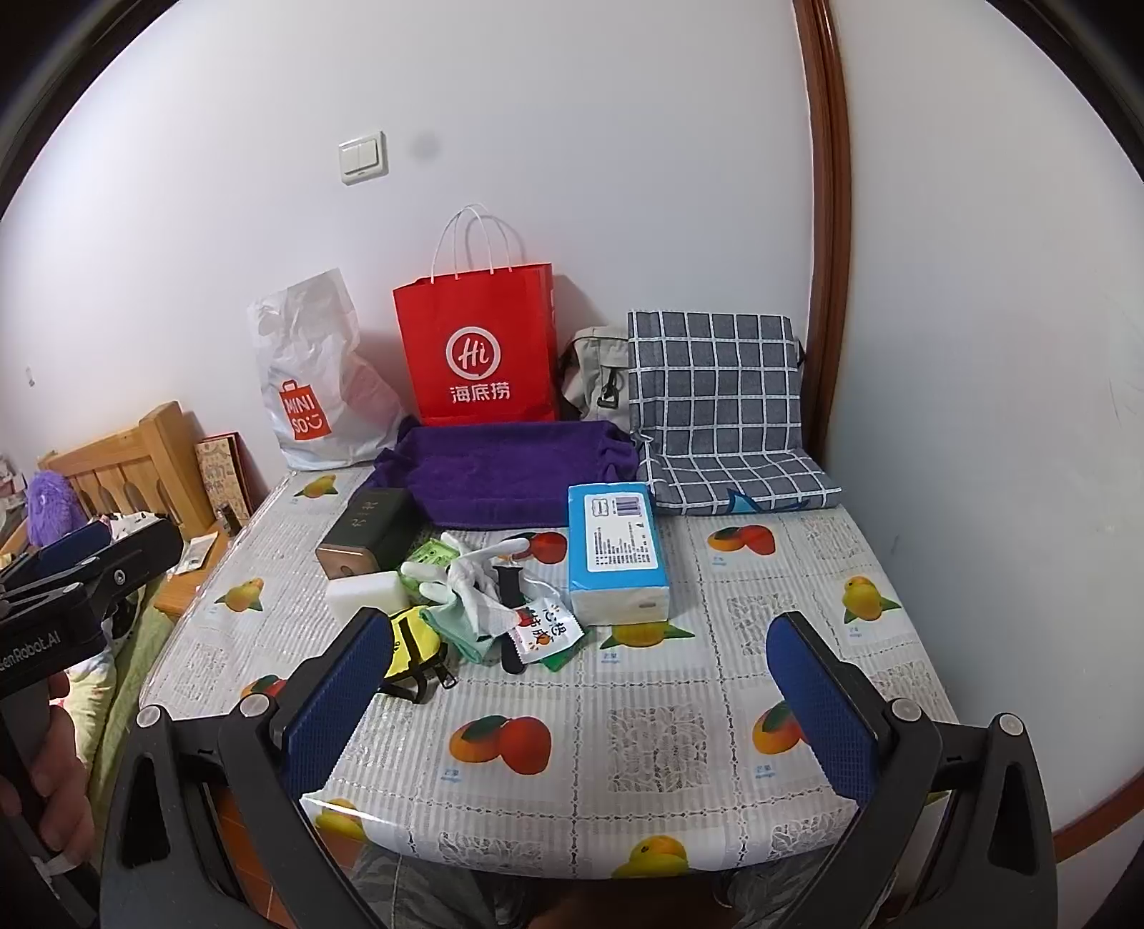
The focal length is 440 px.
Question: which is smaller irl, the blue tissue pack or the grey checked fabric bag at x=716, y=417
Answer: the blue tissue pack

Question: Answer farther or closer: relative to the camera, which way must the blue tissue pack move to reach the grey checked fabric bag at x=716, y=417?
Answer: farther

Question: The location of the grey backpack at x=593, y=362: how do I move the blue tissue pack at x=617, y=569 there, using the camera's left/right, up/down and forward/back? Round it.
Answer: left: 1 cm / up: 27 cm / forward: 27 cm

